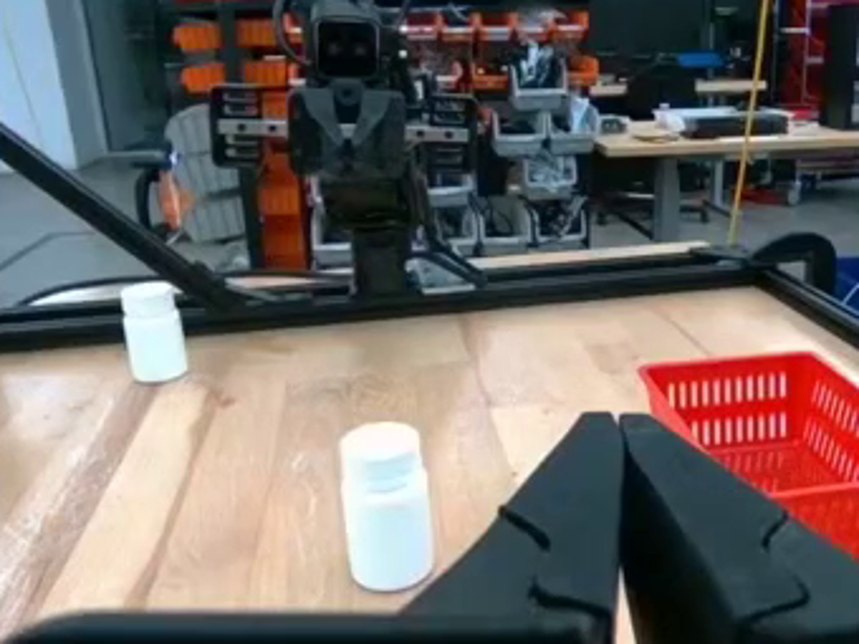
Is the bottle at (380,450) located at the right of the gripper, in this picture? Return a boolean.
false
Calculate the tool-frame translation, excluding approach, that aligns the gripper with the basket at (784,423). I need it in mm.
143 millimeters right, 185 millimeters down
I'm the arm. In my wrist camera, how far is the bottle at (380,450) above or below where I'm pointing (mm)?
134 millimeters down
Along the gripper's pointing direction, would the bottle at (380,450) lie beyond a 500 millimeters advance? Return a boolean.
false
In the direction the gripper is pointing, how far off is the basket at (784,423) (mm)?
~343 millimeters
